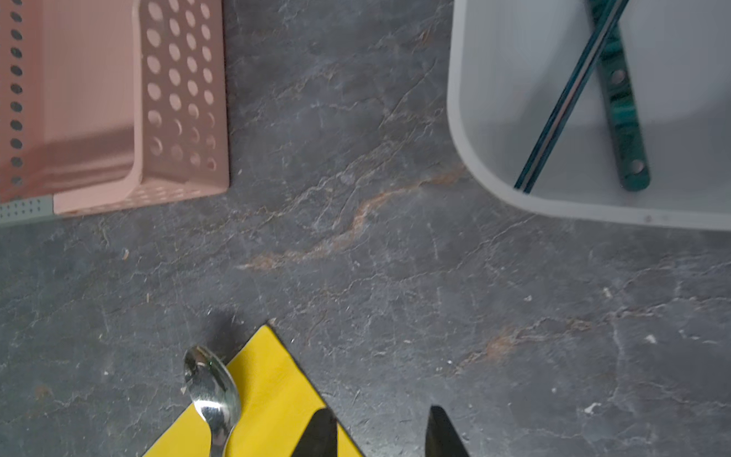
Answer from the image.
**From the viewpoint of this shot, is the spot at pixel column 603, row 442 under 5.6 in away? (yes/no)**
no

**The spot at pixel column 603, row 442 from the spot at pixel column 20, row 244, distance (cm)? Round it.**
They're about 48 cm apart.

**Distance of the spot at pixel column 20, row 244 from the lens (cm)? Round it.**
It's about 35 cm away.

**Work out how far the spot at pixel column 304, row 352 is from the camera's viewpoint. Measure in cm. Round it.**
That's 26 cm.

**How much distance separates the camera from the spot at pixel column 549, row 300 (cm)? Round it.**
21 cm from the camera.

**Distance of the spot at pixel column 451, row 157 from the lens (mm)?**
It's roughly 230 mm from the lens.

